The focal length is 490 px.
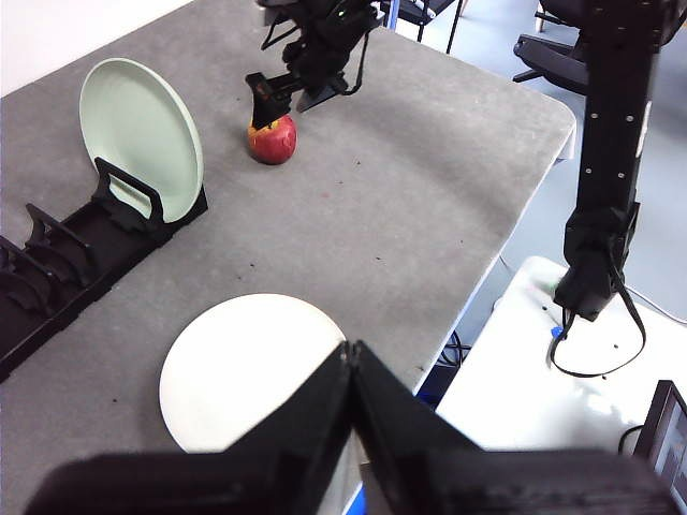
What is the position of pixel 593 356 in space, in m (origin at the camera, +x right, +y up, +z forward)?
(0.296, -0.121, 0.600)

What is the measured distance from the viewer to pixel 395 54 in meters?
0.930

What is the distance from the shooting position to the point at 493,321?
0.624 m

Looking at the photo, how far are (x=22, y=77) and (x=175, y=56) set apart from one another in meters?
0.247

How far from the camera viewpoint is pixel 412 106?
2.763 feet

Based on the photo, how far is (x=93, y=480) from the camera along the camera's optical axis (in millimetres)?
54

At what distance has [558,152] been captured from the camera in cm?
81.3

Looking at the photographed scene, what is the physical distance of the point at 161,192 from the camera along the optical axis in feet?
2.048

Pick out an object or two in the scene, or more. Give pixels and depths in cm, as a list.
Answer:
- yellow plate (252, 370): 53.8 cm

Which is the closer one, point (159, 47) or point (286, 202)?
point (286, 202)

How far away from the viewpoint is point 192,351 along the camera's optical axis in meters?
0.542

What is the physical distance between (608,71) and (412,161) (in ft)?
1.184

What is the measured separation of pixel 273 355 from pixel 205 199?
0.249 metres

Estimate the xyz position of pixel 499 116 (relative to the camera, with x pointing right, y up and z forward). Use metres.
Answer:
(0.256, 0.246, 0.846)

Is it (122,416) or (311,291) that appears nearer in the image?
(122,416)

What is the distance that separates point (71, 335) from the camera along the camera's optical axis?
21.83 inches

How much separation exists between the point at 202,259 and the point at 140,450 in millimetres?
236

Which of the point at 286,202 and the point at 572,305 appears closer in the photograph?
the point at 572,305
